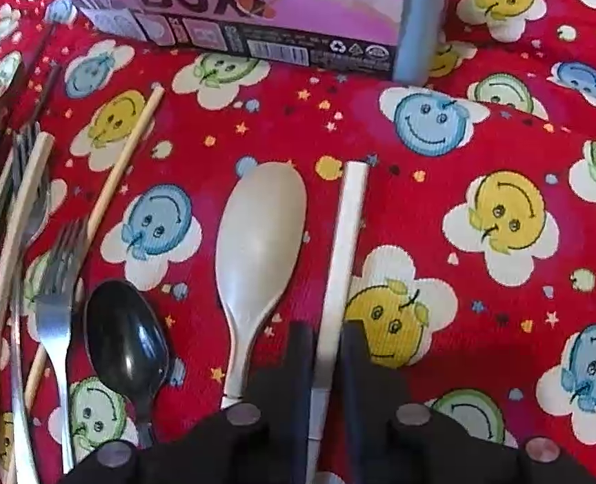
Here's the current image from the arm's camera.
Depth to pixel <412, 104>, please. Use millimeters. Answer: 145 mm
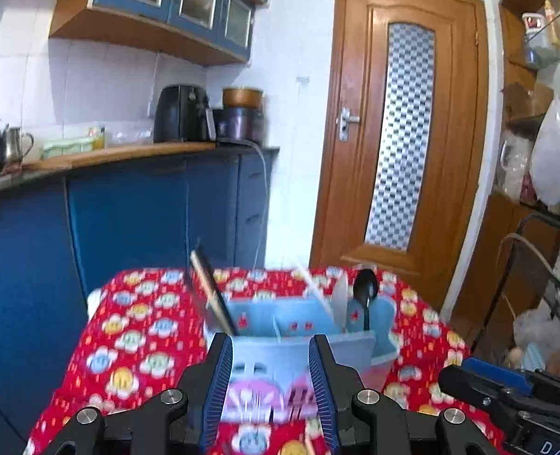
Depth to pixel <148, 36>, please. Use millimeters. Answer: 969 mm
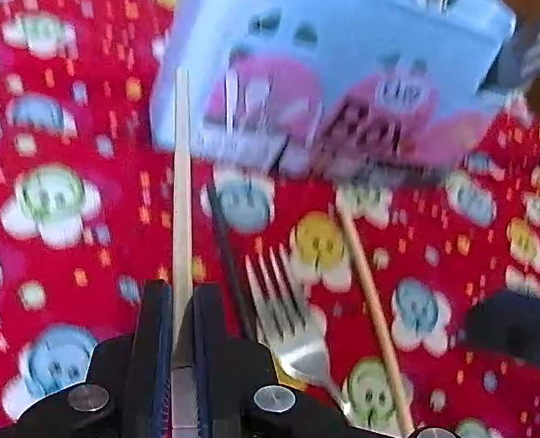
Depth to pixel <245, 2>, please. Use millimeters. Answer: 194 mm
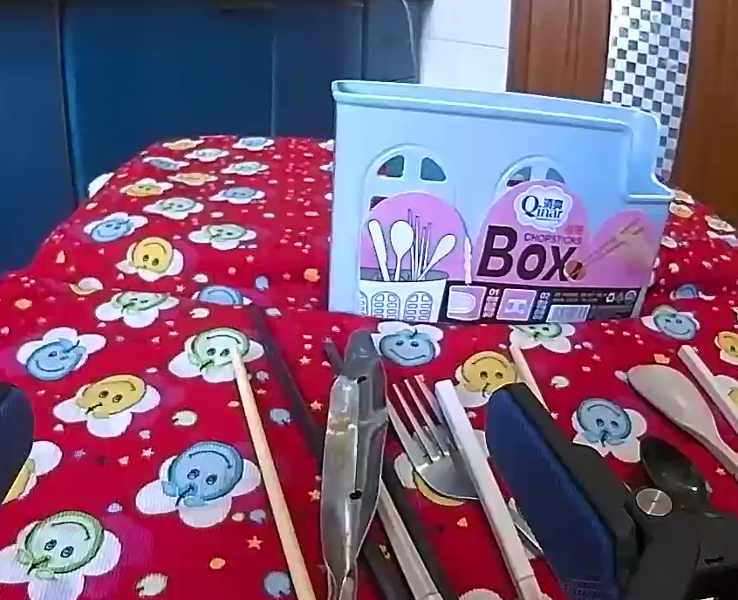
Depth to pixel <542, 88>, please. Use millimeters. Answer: 1458 mm
